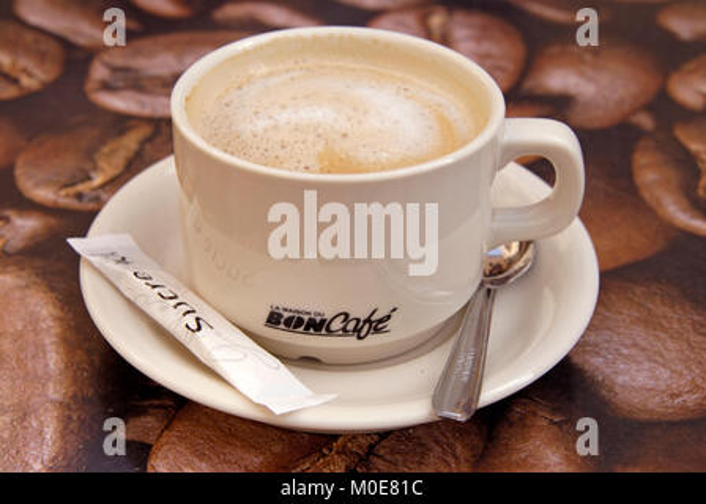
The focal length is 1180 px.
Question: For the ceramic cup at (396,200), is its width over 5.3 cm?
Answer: yes

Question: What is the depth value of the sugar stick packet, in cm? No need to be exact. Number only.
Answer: 32

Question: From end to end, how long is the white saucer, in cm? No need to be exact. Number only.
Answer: 14

